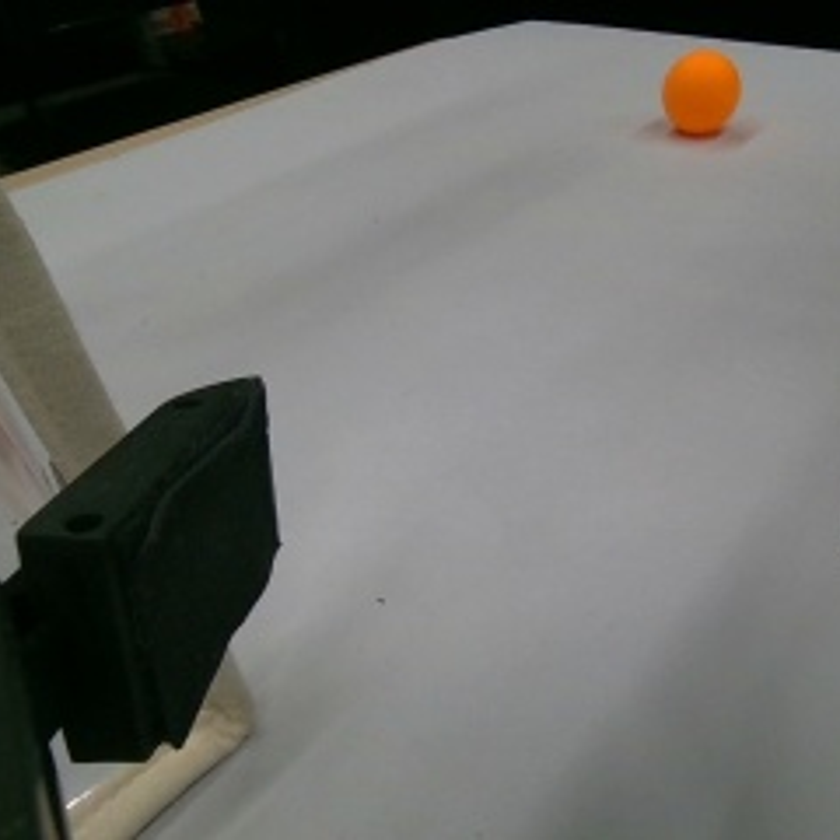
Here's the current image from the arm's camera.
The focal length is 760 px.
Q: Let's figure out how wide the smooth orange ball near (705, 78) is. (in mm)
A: 39
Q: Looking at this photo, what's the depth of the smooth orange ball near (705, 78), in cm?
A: 38.2
